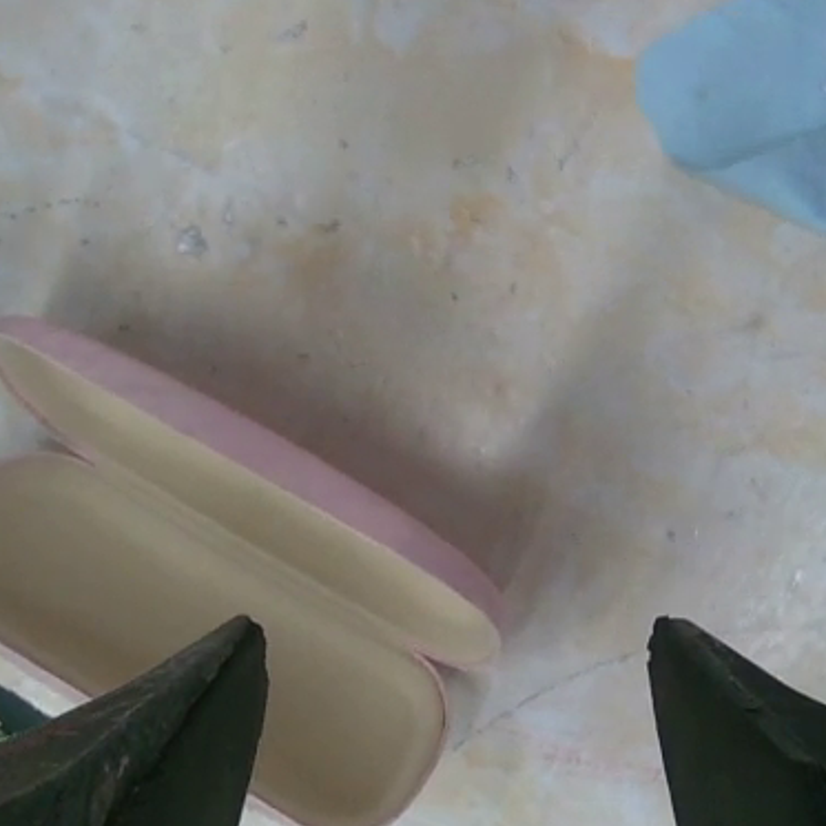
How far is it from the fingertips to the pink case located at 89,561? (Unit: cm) 16
